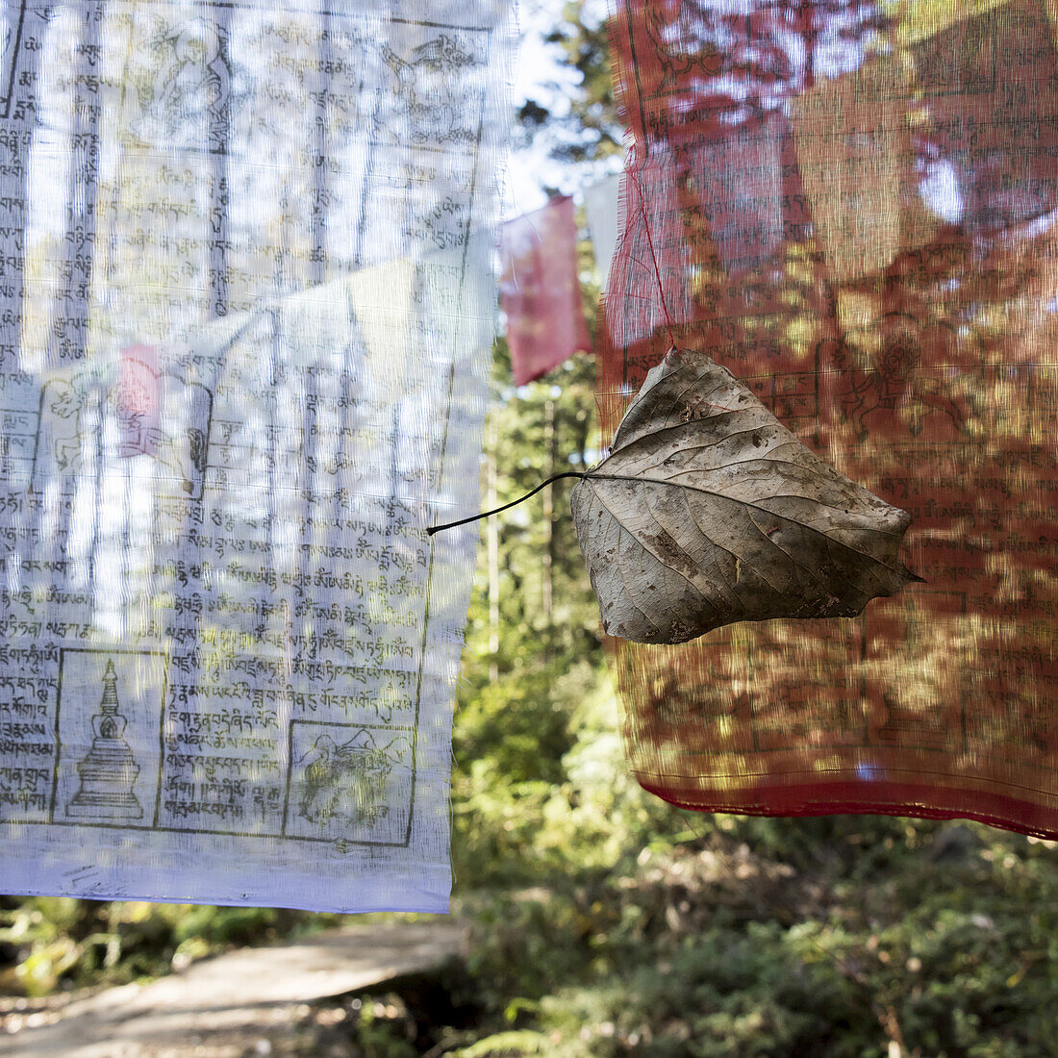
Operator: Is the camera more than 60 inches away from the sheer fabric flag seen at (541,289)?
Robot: Yes
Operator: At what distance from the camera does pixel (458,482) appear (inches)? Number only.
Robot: 40
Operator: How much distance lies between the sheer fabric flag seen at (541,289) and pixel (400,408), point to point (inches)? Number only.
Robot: 45
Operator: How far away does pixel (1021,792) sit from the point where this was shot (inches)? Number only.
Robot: 39
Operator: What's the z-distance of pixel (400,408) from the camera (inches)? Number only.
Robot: 40
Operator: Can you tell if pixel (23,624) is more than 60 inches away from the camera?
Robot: No
